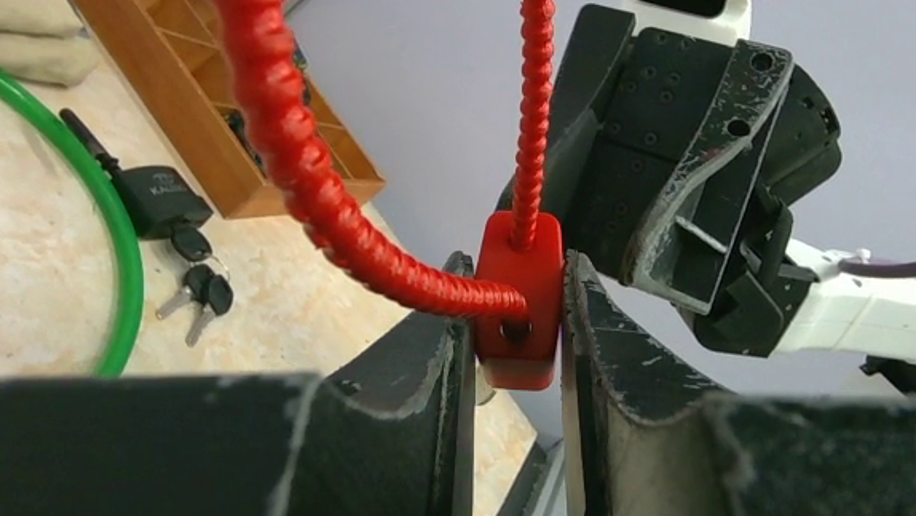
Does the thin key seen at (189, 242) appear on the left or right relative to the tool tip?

Left.

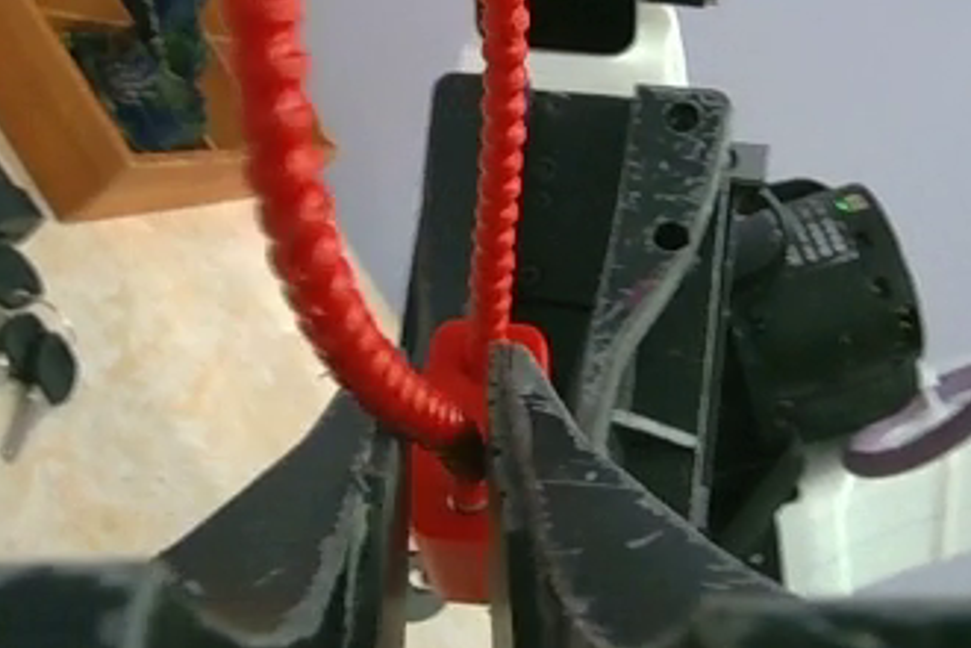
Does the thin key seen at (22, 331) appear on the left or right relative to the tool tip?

Left.

